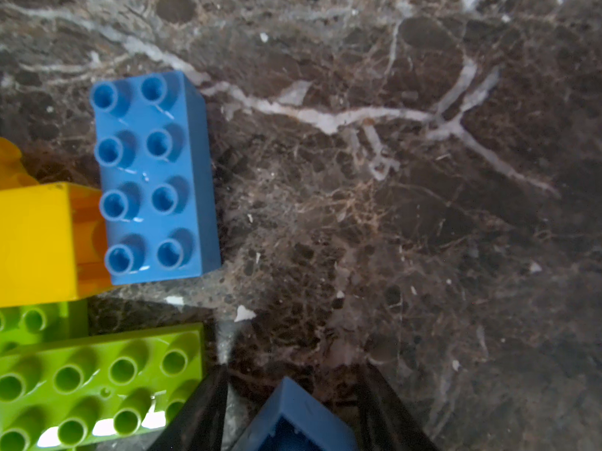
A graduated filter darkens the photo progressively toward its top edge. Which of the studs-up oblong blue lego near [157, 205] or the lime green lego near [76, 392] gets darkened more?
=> The studs-up oblong blue lego
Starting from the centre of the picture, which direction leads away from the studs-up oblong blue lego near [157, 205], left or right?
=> Right
